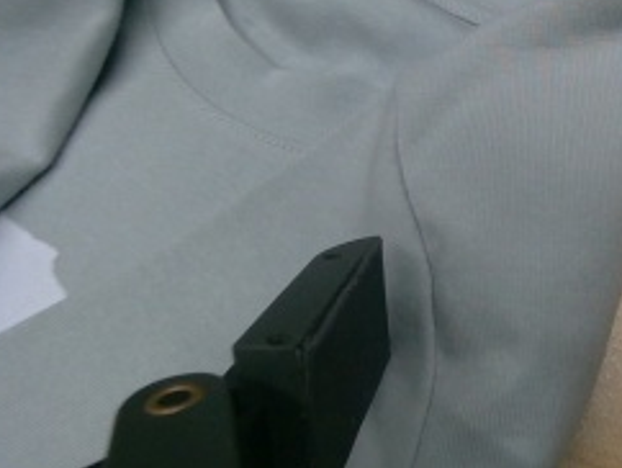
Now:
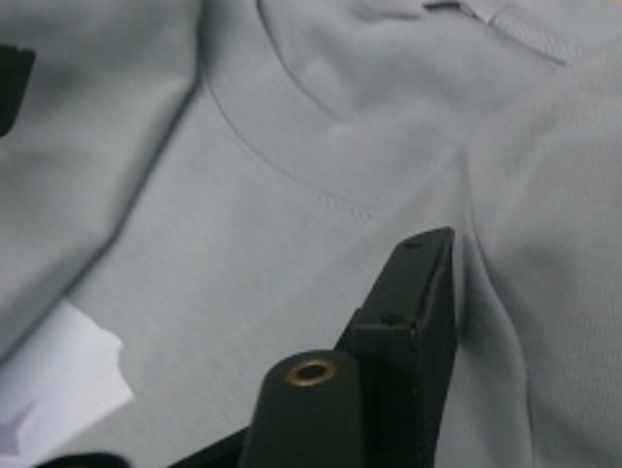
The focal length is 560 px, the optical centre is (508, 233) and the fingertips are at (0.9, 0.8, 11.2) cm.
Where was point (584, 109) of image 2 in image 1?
[505, 61]
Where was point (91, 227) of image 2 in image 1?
[27, 154]
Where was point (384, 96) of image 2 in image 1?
[319, 48]
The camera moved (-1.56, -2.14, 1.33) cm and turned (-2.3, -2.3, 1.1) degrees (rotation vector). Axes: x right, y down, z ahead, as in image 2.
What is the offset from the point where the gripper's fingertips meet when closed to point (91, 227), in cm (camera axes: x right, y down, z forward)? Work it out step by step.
Match in image 1: (27, 154)
Lens distortion: small
With the camera's turn undone = (27, 154) rotated by (2.3, 2.3, -1.1) degrees = (60, 143)
Disparity in y = 143 − 227 = -84 px
Pixels from centre = 143 − 233 = -90 px
Depth = (focal length × move down − pixels from centre × move ahead) / disparity = (560 × (-2.14) − (-90) × 1.33) / (-84) = (-1198.4 − (-119.7)) / (-84) = -1078.7 / (-84) = 12.8 cm
Right of the camera = (x − centre x) × depth / focal length = (91 − 508) × 12.8 / 560 = -9.5 cm
Down from the camera = (y − centre y) × depth / focal length = (227 − 233) × 12.8 / 560 = -0.1 cm
From the fingertips = (right, down, depth) − fingertips = (-9.5, -0.1, 12.8) − (0.9, 0.8, 11.2) = (-10.4, -0.9, 1.6) cm
Would the fingertips close on that exact spot? no
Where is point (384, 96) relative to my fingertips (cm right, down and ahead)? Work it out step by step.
Match in image 1: (319, 48)
Lens distortion: small
With the camera's turn undone = (319, 48) rotated by (2.3, 2.3, -1.1) degrees = (338, 29)
Disparity in y = 29 − 96 = -67 px
Pixels from centre = 29 − 233 = -204 px
Depth = (focal length × move down − pixels from centre × move ahead) / disparity = (560 × (-2.14) − (-204) × 1.33) / (-67) = (-1198.4 − (-271.32)) / (-67) = -927.08 / (-67) = 13.8 cm
Right of the camera = (x − centre x) × depth / focal length = (384 − 508) × 13.8 / 560 = -3.1 cm
Down from the camera = (y − centre y) × depth / focal length = (96 − 233) × 13.8 / 560 = -3.4 cm
From the fingertips = (right, down, depth) − fingertips = (-3.1, -3.4, 13.8) − (0.9, 0.8, 11.2) = (-4.0, -4.2, 2.6) cm
Would the fingertips close on that exact spot? no
